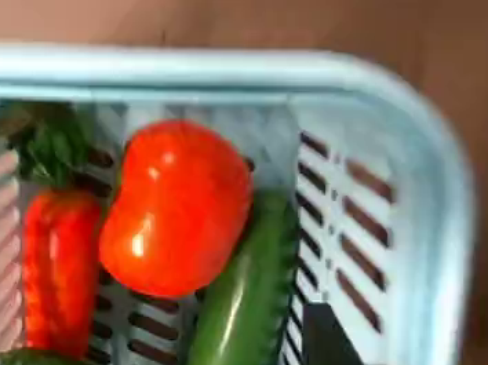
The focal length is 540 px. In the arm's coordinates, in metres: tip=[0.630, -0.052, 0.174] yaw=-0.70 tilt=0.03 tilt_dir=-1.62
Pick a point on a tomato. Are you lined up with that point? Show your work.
Tomato: at (178, 215)
Spot straight below the gripper: (156, 221)
Error right in the image ~ 0.010 m
Error up in the image ~ 0.002 m
Image right, in the arm's axes = (cos(yaw), sin(yaw)) = (cos(-0.70), sin(-0.70)) = (0.765, -0.644)
Image up, in the arm's axes = (-sin(yaw), cos(yaw)) = (0.644, 0.765)
Move = error right * image right + error up * image up = 0.010 * (0.765, -0.644) + 0.002 * (0.644, 0.765) = (0.009, -0.005) m
Target = tip + move = (0.630, -0.052) + (0.009, -0.005) = (0.639, -0.057) m
Distance to move = sqrt(0.009**2 + (-0.005)**2) = 0.010 m
Lined up (within 0.02 m)? 0.010 < 0.02, so yes
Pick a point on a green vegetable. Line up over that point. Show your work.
Green vegetable: at (248, 298)
Spot straight below the gripper: (156, 221)
Error right in the image ~ 0.048 m
Error up in the image ~ -0.057 m
Image right, in the arm's axes = (cos(yaw), sin(yaw)) = (cos(-0.70), sin(-0.70)) = (0.765, -0.644)
Image up, in the arm's axes = (-sin(yaw), cos(yaw)) = (0.644, 0.765)
Move = error right * image right + error up * image up = 0.048 * (0.765, -0.644) + (-0.057) * (0.644, 0.765) = (0.000, -0.075) m
Target = tip + move = (0.630, -0.052) + (0.000, -0.075) = (0.630, -0.127) m
Distance to move = sqrt(0.000**2 + (-0.075)**2) = 0.075 m
Lined up before the move (within 0.02 m)? 0.075 >= 0.02, so no
